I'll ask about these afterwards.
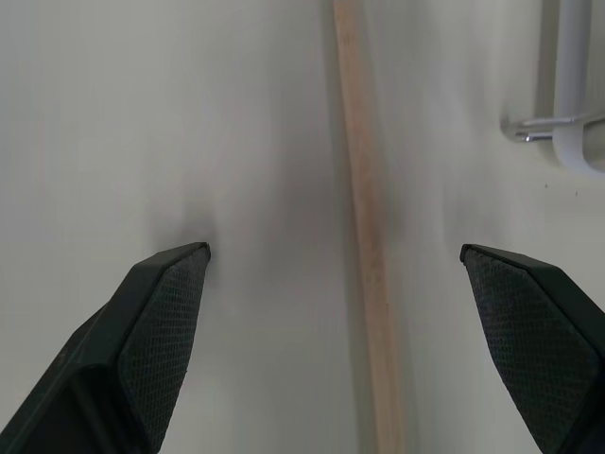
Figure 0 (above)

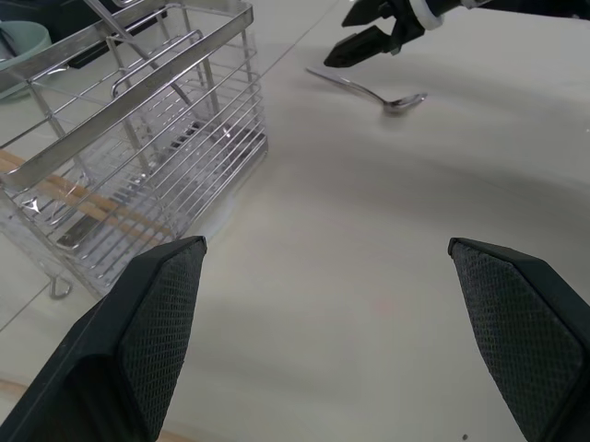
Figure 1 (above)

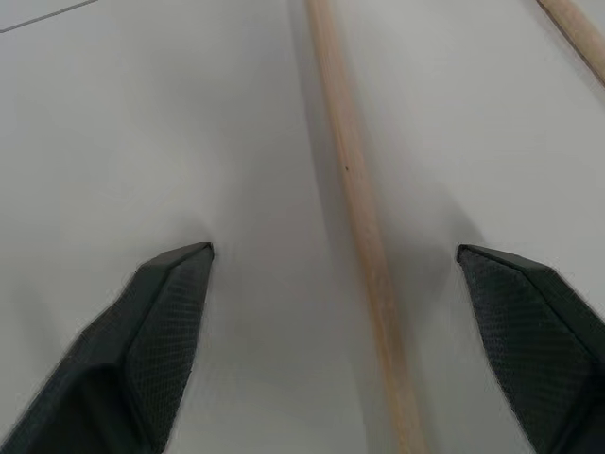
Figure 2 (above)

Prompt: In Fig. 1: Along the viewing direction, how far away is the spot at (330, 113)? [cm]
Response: 39.4 cm

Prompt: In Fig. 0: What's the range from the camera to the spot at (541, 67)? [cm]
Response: 12.3 cm

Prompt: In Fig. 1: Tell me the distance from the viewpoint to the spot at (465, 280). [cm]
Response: 9.6 cm

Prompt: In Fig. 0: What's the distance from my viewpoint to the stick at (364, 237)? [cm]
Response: 11.0 cm

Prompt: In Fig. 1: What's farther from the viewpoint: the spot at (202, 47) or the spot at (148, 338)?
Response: The spot at (202, 47)

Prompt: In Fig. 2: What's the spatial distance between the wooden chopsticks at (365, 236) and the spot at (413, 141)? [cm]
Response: 3.2 cm

